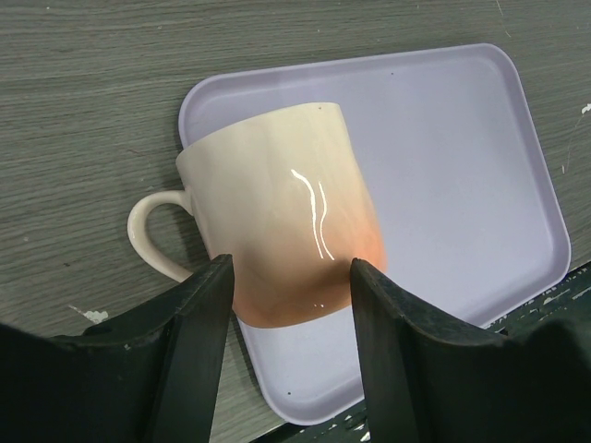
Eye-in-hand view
### How far from the tips of my gripper is the lilac rectangular tray at pixel (x=444, y=138)? Tell me briefly.
roughly 21.2 centimeters

